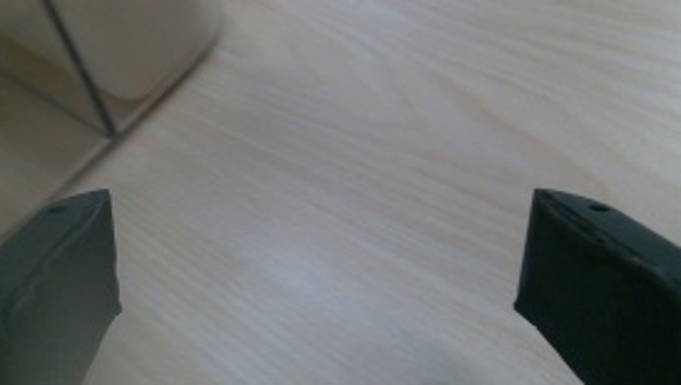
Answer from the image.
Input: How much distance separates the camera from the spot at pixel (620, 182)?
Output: 16.7 centimeters
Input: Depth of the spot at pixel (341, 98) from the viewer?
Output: 18.6 centimeters
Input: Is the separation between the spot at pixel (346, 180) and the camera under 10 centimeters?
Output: No
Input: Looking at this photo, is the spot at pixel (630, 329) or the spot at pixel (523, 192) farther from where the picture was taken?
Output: The spot at pixel (523, 192)
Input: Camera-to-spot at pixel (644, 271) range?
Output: 7.6 centimeters
